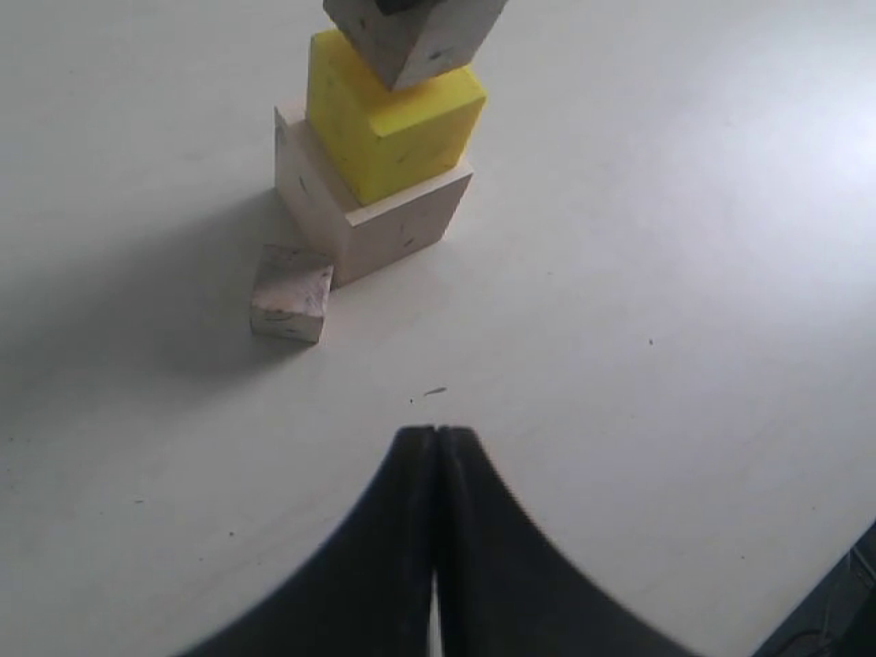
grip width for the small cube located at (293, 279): 38 mm
